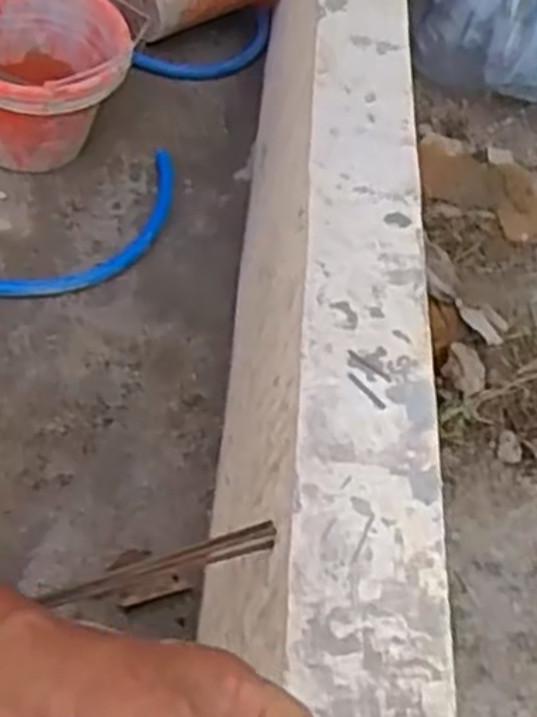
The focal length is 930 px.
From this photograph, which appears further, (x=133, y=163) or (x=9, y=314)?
(x=133, y=163)

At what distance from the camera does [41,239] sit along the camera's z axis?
3.694 ft

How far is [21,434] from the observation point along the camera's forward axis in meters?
0.985

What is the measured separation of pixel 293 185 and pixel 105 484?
1.267ft

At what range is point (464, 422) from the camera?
1.067 metres

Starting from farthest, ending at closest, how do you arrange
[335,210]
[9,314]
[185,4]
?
[185,4]
[9,314]
[335,210]

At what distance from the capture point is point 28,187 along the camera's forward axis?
45.98 inches

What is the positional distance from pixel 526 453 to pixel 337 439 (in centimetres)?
49.9

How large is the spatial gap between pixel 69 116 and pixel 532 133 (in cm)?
68.1

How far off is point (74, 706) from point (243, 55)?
1151mm

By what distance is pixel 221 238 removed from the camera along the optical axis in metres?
1.197

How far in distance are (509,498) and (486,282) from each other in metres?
0.297

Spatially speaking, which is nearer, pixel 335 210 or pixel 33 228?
pixel 335 210

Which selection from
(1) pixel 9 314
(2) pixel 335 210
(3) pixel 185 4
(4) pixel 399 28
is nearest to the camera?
(2) pixel 335 210

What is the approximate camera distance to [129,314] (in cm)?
110.0

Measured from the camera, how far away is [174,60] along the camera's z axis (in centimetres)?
132.5

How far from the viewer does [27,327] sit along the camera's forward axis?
3.463ft

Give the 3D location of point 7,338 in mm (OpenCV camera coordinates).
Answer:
(-299, -22, 1040)

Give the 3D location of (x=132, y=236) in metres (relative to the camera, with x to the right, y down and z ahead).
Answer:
(-0.174, -0.155, 1.161)

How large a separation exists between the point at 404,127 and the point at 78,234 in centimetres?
48.2

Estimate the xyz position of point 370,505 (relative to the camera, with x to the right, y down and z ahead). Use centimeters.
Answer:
(6.3, 9.1, 60.8)

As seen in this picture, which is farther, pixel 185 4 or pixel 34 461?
pixel 185 4

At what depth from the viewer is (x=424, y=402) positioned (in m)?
0.664
